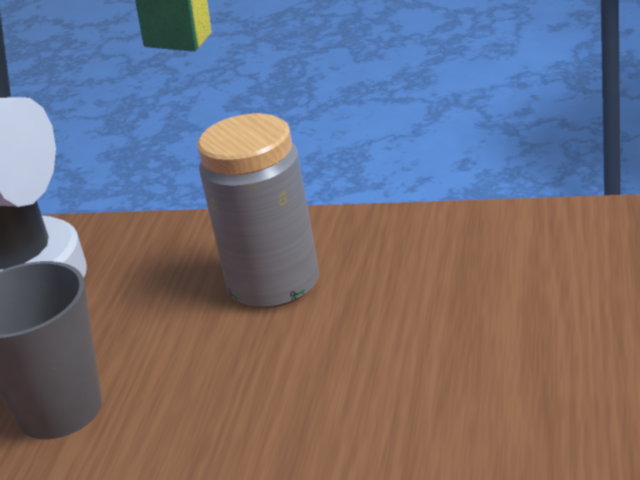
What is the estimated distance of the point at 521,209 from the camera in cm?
86.6

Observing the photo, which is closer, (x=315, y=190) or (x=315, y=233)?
(x=315, y=233)

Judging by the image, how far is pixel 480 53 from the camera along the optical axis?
8.706 ft

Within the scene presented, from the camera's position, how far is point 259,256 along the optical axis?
2.543 feet

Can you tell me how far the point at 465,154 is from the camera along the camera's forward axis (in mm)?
2257

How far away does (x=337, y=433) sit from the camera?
0.684 m

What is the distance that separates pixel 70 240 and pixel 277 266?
17.9cm

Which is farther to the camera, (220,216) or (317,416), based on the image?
(220,216)

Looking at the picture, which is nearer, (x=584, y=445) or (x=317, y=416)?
(x=584, y=445)

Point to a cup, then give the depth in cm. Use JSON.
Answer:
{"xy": [48, 352], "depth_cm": 67.7}

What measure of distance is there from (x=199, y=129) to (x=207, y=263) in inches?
66.90

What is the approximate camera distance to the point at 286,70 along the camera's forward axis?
107.86 inches

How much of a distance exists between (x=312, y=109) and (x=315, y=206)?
5.385 feet

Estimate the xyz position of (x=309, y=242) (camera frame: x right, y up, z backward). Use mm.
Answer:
(-7, -2, -796)

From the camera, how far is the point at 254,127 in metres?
0.768

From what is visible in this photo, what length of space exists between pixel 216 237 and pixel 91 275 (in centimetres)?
14.1

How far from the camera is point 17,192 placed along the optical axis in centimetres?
79.8

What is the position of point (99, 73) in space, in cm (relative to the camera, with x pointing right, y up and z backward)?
(-56.7, 42.8, -290.2)
